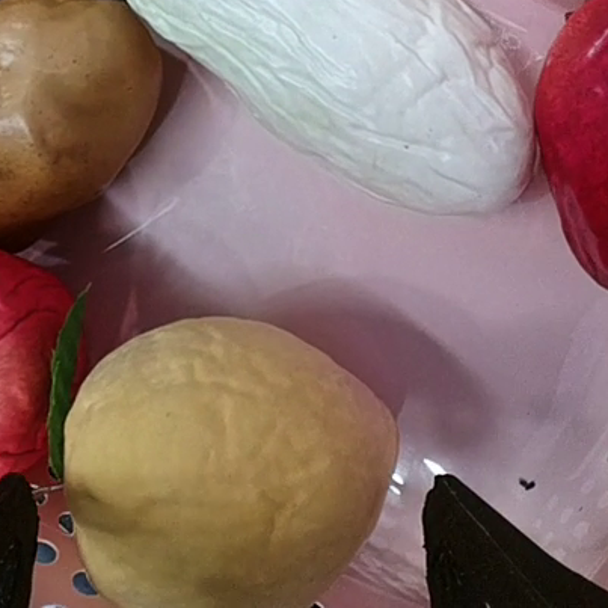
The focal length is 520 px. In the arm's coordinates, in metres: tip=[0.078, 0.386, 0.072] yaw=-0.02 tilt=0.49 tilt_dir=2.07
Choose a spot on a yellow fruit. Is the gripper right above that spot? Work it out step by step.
Yellow fruit: pixel (231, 457)
Spot straight below the gripper: (231, 509)
Offset right in the picture ≈ 0.003 m
Offset up in the picture ≈ 0.016 m
Picture right, in the arm's axes = (cos(yaw), sin(yaw)) = (cos(-0.02), sin(-0.02)) = (1.000, -0.020)
Picture up, in the arm's axes = (-sin(yaw), cos(yaw)) = (0.020, 1.000)
Move = offset right × picture right + offset up × picture up = 0.003 × (1.000, -0.020) + 0.016 × (0.020, 1.000) = (0.003, 0.016) m
Target = tip + move = (0.078, 0.386) + (0.003, 0.016) = (0.081, 0.402) m
Length of the move = √(0.003² + 0.016²) = 0.016 m
Lined up (within 0.02 m)? 0.016 < 0.02, so yes
